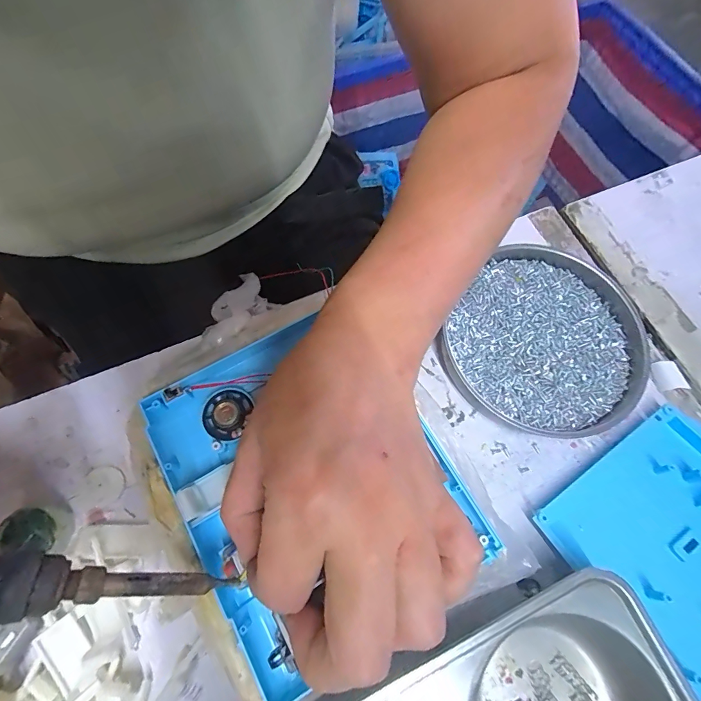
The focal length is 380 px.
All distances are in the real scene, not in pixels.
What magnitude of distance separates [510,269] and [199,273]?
0.32 m

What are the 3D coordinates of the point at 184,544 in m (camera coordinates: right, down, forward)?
(-0.082, 0.096, 0.191)

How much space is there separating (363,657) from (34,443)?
0.780ft

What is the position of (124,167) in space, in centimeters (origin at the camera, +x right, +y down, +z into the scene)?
(-11.5, -9.3, 19.6)

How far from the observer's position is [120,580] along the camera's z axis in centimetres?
15.3

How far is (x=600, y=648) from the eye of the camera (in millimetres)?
204

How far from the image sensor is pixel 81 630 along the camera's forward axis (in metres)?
0.20

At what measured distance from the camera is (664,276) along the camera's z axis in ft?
0.98

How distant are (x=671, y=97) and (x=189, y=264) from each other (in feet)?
3.36

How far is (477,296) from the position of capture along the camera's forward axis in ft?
0.93

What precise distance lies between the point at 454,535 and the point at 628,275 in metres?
0.27

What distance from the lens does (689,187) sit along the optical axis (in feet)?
1.11

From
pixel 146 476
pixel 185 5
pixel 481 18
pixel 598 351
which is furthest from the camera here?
pixel 598 351

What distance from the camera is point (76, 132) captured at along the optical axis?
173 mm

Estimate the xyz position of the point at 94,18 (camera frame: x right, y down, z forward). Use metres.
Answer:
(-0.099, -0.129, 0.149)

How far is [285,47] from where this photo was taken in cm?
19.2

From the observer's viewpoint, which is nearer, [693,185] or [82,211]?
[82,211]

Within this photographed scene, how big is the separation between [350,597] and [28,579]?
114mm

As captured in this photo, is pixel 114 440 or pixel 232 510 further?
pixel 114 440

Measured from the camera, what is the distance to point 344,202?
0.39 meters

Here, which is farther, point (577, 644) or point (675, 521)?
point (675, 521)

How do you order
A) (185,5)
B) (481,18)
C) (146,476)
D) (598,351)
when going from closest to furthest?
(185,5)
(146,476)
(481,18)
(598,351)

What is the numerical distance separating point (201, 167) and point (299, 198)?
15.7 cm
